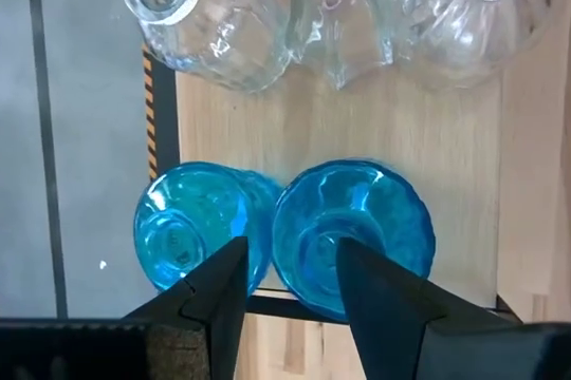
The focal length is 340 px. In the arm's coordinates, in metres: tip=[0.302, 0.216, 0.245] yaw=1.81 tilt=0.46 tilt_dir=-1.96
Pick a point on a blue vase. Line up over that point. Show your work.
Blue vase: pixel (347, 200)
Spot straight below the gripper: (307, 245)
Error right in the picture: about 0.012 m
Error up in the picture: about 0.015 m
Picture right, in the arm's axes = (cos(yaw), sin(yaw)) = (cos(1.81), sin(1.81)) = (-0.237, 0.972)
Picture up, in the arm's axes = (-sin(yaw), cos(yaw)) = (-0.972, -0.237)
Move = error right * picture right + error up * picture up = 0.012 * (-0.237, 0.972) + 0.015 * (-0.972, -0.237) = (-0.017, 0.008) m
Target = tip + move = (0.302, 0.216) + (-0.017, 0.008) = (0.285, 0.224) m
Length of the move = sqrt((-0.017)^2 + 0.008^2) = 0.019 m
Lined up already (within 0.02 m)? 0.019 < 0.02, so yes
